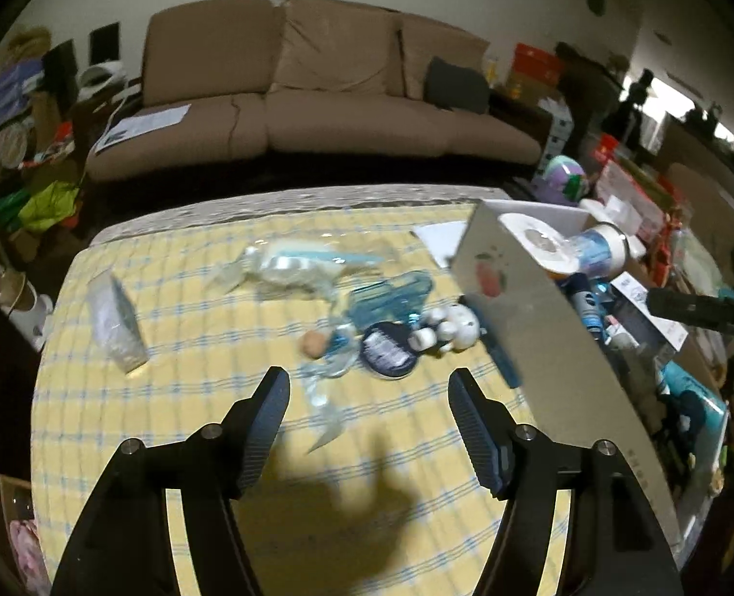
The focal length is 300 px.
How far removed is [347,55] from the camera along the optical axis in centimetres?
95.8

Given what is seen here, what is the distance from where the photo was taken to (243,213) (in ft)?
1.258

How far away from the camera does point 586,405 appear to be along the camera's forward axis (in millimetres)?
182

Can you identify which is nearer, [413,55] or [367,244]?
[367,244]

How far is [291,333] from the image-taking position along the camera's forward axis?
267 millimetres

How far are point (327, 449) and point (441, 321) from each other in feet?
0.473

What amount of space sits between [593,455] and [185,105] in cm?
121.5

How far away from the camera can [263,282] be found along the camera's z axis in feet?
0.983

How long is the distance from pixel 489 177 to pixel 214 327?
122.3cm

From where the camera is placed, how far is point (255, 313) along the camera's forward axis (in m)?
0.275

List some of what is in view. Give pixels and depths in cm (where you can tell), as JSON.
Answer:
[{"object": "blue plastic pack", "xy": [395, 299], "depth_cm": 28.0}, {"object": "small box", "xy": [116, 323], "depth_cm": 18.1}, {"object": "yellow checked tablecloth", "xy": [173, 412], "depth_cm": 19.4}, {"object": "clear plastic bag", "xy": [293, 267]}, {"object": "brown sofa", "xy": [298, 95], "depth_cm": 91.3}, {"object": "dark round tin", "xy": [388, 351], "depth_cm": 26.1}]

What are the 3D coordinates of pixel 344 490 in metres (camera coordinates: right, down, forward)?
(-0.017, 0.139, 0.184)

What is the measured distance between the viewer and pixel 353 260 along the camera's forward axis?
311 mm

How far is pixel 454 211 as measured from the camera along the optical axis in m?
0.464

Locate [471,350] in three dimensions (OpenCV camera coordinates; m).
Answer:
(0.106, 0.054, 0.288)

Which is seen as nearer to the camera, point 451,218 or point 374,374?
point 374,374

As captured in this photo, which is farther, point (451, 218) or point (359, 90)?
point (359, 90)

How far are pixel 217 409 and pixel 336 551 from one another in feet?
0.467
